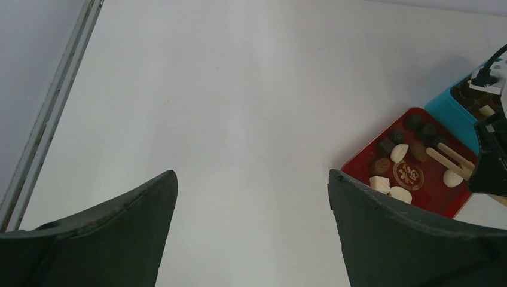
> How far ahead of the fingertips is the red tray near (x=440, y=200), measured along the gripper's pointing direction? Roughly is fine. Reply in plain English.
The axial distance from the jaws to the red tray is 11 centimetres.
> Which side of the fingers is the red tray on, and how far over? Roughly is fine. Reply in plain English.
With respect to the gripper tips, the lateral displacement of the red tray is 31 centimetres right.
